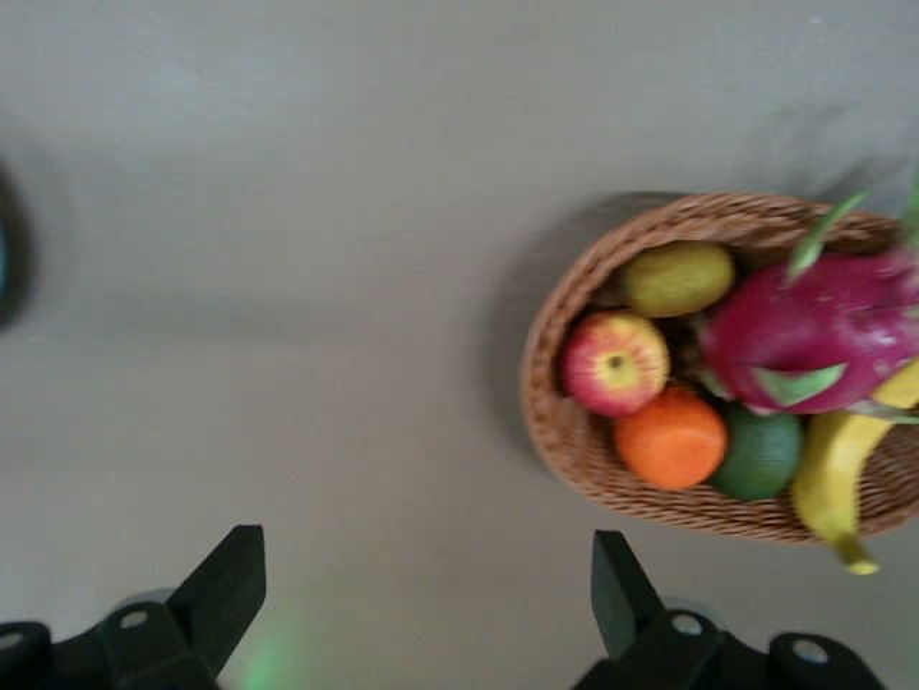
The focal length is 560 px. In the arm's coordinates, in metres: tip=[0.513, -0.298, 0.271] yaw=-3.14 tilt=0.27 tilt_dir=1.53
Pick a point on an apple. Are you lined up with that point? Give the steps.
Apple: pixel (615, 362)
Going straight down, the gripper lands at: (454, 306)
Gap right in the picture ≈ 0.107 m
Gap up in the picture ≈ -0.020 m
Picture right, in the arm's axes = (cos(yaw), sin(yaw)) = (cos(-3.14), sin(-3.14)) = (-1.000, -0.002)
Picture up, in the arm's axes = (-sin(yaw), cos(yaw)) = (0.002, -1.000)
Move = gap right × picture right + gap up × picture up = 0.107 × (-1.000, -0.002) + (-0.020) × (0.002, -1.000) = (-0.107, 0.020) m
Target = tip + move = (0.513, -0.298) + (-0.107, 0.020) = (0.406, -0.278) m
Length of the move = √((-0.107)² + 0.020²) = 0.109 m
Lined up (within 0.02 m)? 0.109 ≥ 0.02, so no
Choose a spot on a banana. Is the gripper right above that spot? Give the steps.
Banana: pixel (833, 469)
Going straight down, the gripper lands at: (454, 306)
Gap right in the picture ≈ 0.270 m
Gap up in the picture ≈ -0.104 m
Picture right, in the arm's axes = (cos(yaw), sin(yaw)) = (cos(-3.14), sin(-3.14)) = (-1.000, -0.002)
Picture up, in the arm's axes = (-sin(yaw), cos(yaw)) = (0.002, -1.000)
Move = gap right × picture right + gap up × picture up = 0.270 × (-1.000, -0.002) + (-0.104) × (0.002, -1.000) = (-0.270, 0.103) m
Target = tip + move = (0.513, -0.298) + (-0.270, 0.103) = (0.243, -0.195) m
Length of the move = √((-0.270)² + 0.103²) = 0.289 m
Lined up (within 0.02 m)? 0.289 ≥ 0.02, so no
